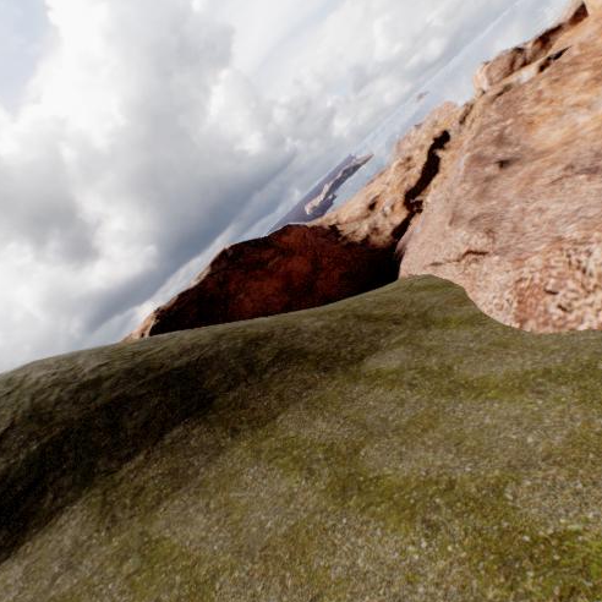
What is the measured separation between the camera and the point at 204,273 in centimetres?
2725

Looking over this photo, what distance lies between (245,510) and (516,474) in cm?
479

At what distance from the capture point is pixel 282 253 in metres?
30.0

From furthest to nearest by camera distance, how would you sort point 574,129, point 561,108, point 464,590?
point 561,108 > point 574,129 > point 464,590

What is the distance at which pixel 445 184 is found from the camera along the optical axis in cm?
2803

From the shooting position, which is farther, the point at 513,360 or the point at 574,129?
the point at 574,129

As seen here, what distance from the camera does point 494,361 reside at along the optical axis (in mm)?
8545

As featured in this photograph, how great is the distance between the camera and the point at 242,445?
31.4 ft

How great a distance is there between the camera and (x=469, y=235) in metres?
14.8

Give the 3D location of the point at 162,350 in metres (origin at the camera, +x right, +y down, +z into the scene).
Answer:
(-5.23, 1.85, 14.94)

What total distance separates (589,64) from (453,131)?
20957 mm

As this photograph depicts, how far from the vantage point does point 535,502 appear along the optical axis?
182 inches

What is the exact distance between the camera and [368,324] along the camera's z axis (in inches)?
535

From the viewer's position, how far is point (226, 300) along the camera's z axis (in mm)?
25906

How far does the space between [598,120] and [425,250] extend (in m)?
10.3

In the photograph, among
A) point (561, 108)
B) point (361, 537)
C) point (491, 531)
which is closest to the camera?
point (491, 531)

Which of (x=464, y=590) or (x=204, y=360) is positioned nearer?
(x=464, y=590)

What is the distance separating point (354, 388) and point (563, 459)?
556 cm

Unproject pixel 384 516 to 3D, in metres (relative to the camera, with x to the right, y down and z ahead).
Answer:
(1.22, 3.10, 5.71)

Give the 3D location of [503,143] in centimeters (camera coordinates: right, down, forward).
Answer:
(1179, -917, 2232)

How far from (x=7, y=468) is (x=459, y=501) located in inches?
454

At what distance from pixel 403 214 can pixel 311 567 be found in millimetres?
33884

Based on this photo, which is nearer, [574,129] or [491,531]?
[491,531]
